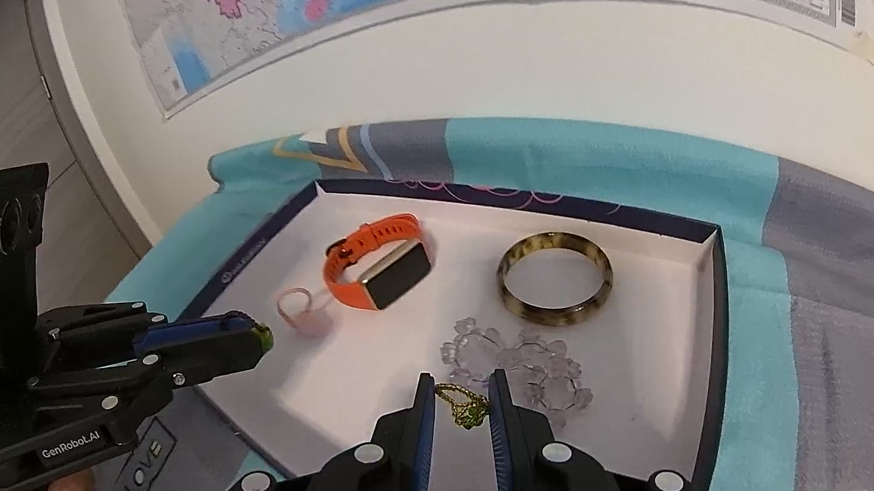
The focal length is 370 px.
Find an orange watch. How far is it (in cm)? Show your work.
Position in the image: (407, 265)
Opposite edges: (331, 293), (422, 235)
Apparent size = sqrt((422 - 331)^2 + (293 - 235)^2) = 108 px
Physical size: about 6.2 cm
Distance from the camera = focal length * physical size / apparent size = 370 * 6.2 / 108 = 21.2 cm
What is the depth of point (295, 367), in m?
0.189
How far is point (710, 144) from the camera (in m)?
0.192
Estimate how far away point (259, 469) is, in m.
0.152
